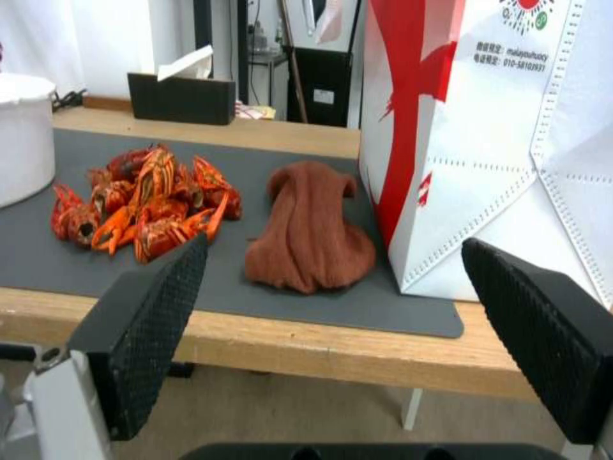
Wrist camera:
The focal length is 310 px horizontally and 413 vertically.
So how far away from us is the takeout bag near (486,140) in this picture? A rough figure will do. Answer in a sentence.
The estimated depth of the takeout bag near (486,140) from the camera is 0.25 m.
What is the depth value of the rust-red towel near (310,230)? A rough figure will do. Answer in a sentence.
The image puts the rust-red towel near (310,230) at a depth of 0.29 m.
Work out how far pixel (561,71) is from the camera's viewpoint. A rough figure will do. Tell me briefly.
From the lens, pixel (561,71) is about 0.23 m away.
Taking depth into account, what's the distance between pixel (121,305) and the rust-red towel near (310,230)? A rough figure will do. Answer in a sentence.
The estimated distance from the rust-red towel near (310,230) to pixel (121,305) is 0.22 m.
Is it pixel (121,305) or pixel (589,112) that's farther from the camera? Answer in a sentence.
From the camera's viewpoint, the farther of pixel (121,305) and pixel (589,112) is pixel (589,112).
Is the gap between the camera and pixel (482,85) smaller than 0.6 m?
Yes
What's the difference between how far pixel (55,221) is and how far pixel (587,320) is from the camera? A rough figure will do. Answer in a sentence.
Subtracting the depth of pixel (587,320) from that of pixel (55,221) gives 0.24 m.
